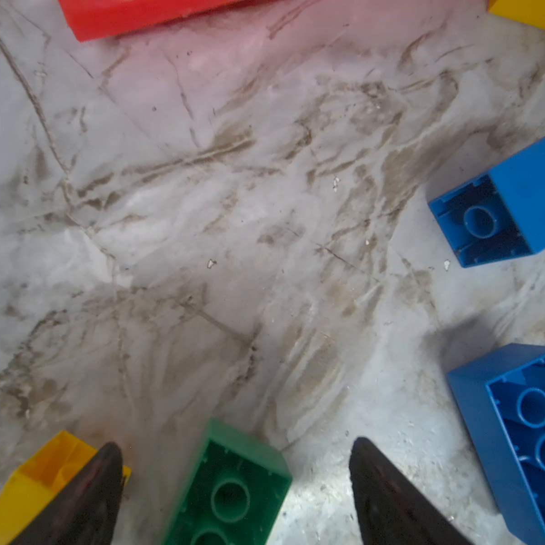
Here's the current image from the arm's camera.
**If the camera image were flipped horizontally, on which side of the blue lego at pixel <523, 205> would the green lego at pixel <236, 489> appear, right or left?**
Right

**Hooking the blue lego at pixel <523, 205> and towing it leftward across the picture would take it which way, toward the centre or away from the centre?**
Toward the centre

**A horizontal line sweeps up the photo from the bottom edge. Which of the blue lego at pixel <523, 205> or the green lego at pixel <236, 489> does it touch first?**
The green lego

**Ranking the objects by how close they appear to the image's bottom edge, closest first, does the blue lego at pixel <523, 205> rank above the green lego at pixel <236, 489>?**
No

